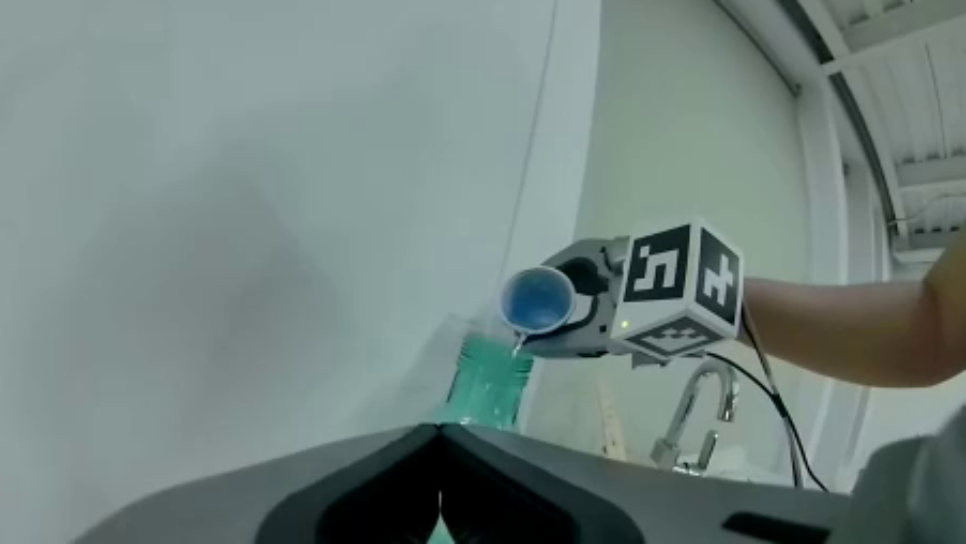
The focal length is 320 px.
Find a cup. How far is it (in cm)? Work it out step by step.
Pixel: (540, 303)
Edges: (500, 300), (575, 300)
Size in the image = 575 - 500 = 75 px
Actual size ≈ 7.4 cm
Depth = focal length × actual size / size in the image = 320 × 7.4 / 75 = 31.6 cm
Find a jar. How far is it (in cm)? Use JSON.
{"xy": [489, 375], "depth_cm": 25.2}
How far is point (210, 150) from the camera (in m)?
0.321
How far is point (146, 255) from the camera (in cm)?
30.2
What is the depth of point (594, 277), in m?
0.292
